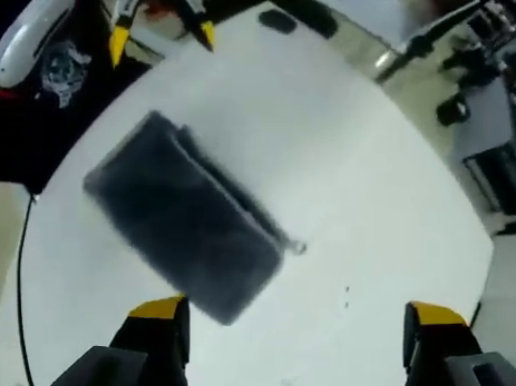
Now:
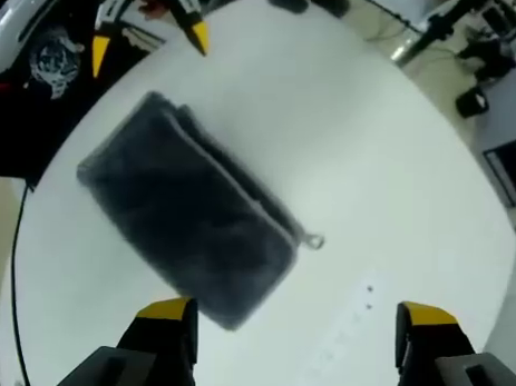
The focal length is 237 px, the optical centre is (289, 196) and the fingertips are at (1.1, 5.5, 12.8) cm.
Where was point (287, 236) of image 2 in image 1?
[274, 242]
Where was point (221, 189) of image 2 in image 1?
[216, 201]
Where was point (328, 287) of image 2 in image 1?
[311, 288]
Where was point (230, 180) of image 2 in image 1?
[224, 193]
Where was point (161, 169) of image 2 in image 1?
[162, 183]
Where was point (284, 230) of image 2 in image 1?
[271, 237]
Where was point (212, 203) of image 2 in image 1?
[207, 213]
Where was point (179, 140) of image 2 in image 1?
[179, 157]
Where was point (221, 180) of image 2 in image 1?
[216, 193]
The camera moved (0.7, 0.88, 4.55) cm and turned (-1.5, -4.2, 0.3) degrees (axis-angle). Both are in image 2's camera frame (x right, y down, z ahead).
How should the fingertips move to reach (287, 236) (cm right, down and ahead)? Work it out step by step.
Match in image 1: (274, 242)
Lens distortion: small
Corrected for the turn = (274, 242) rotated by (1.5, 4.2, -0.3) degrees = (292, 236)
Parallax in x = 292 - 287 = 5 px, too small to triangulate
Estimated depth: about 31.0 cm
Right of the camera = (x - centre x) * depth / focal length = (287 - 289) * 31.0 / 237 = -0.3 cm
Down from the camera = (y - centre y) * depth / focal length = (236 - 196) * 31.0 / 237 = 5.2 cm
Offset = (right, down, depth) - fingertips = (-0.3, 5.2, 31.0) - (1.1, 5.5, 12.8) = (-1.4, -0.3, 18.2) cm
Is that point where the fingertips would close? no
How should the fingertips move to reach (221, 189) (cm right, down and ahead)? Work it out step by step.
Match in image 1: (216, 201)
Lens distortion: small
Corrected for the turn = (216, 201) rotated by (1.5, 4.2, -0.3) degrees = (235, 195)
Parallax in x = 235 - 221 = 14 px
Pixels from centre = 235 - 289 = -54 px
Depth = (focal length * move right - pixels from centre * move ahead) / parallax = (237 * 0.7 - (-54) * 4.55) / 14 = (165.9 - (-245.7)) / 14 = 411.6 / 14 = 29.4 cm
Right of the camera: about -8.7 cm
Down from the camera: about -0.9 cm
Offset = (right, down, depth) - fingertips = (-8.7, -0.9, 29.4) - (1.1, 5.5, 12.8) = (-9.8, -6.4, 16.6) cm
Is that point where the fingertips would close? no
